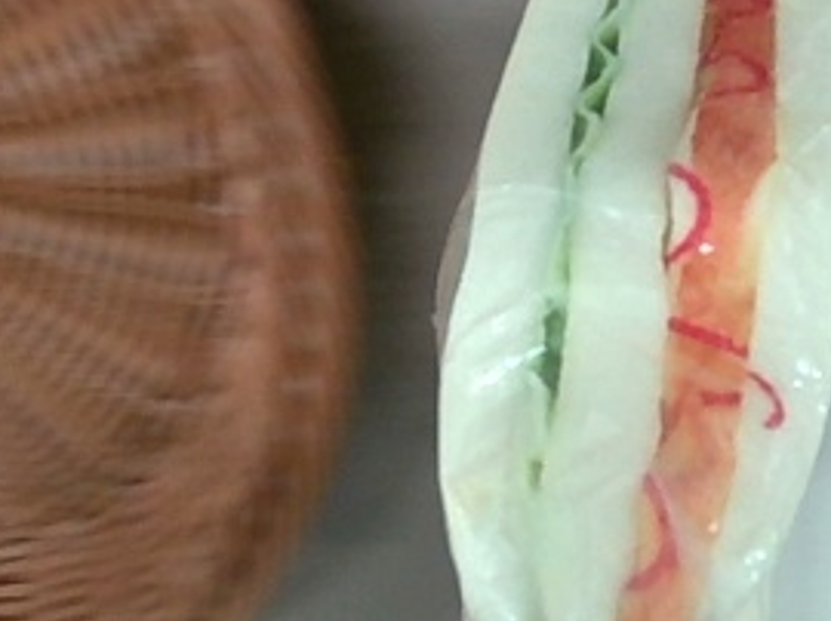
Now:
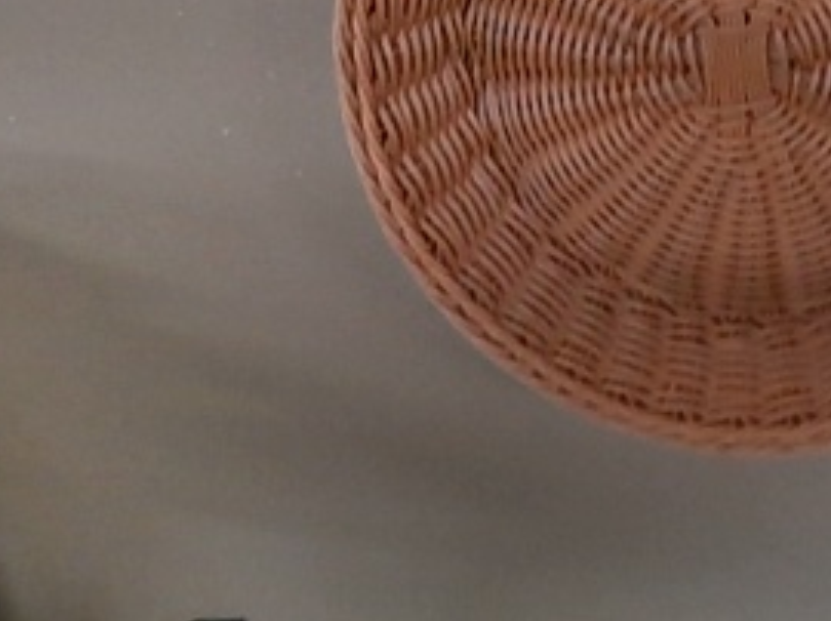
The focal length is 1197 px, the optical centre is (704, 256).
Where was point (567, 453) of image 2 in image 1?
out of view
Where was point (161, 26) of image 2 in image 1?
out of view
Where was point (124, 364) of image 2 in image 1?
out of view
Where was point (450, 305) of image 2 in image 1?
out of view
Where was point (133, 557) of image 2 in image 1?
out of view
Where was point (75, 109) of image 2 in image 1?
out of view
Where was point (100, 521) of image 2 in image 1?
out of view
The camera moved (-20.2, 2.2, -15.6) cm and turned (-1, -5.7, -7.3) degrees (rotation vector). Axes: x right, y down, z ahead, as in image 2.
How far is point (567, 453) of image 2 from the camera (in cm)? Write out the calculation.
Match in image 1: out of view, so can't triangulate
Depth by eye ≈ 55.0 cm
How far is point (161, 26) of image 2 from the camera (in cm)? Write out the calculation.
Match in image 1: out of view, so can't triangulate
Depth by eye ≈ 50.7 cm
